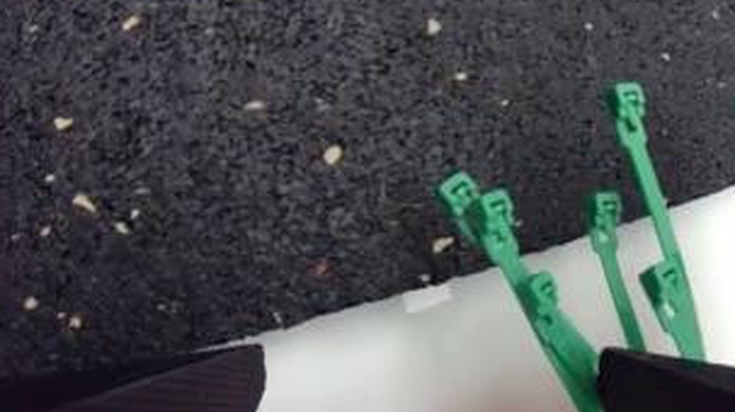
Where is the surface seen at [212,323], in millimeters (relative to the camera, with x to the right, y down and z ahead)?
(-39, 29, 131)

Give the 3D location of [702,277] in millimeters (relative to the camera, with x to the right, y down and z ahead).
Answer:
(130, 28, 185)

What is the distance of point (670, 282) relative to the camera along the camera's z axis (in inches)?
3.92

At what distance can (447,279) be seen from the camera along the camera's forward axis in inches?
5.80

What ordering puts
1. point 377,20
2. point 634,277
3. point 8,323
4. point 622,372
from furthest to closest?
point 634,277 → point 377,20 → point 8,323 → point 622,372

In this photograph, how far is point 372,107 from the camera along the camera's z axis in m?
0.14

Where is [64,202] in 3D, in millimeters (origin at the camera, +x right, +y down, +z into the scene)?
(-75, -1, 122)

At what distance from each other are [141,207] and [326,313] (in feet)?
0.18

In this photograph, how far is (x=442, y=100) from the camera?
148 mm

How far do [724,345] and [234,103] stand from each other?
0.21 m

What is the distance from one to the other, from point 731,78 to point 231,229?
0.637ft

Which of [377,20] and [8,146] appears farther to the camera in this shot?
[377,20]

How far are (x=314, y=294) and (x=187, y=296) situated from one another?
32 mm

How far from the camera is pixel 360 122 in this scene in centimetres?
14.2

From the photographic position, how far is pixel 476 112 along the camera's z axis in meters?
0.15

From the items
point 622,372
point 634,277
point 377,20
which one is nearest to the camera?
point 622,372

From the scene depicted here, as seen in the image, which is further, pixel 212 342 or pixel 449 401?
pixel 449 401

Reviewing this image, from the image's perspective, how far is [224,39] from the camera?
13.3 cm

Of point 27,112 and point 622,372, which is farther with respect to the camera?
point 27,112

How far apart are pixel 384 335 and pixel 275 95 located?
0.07m

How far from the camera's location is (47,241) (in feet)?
0.39

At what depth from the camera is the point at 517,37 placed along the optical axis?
15.5 cm

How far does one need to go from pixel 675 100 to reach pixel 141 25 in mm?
174
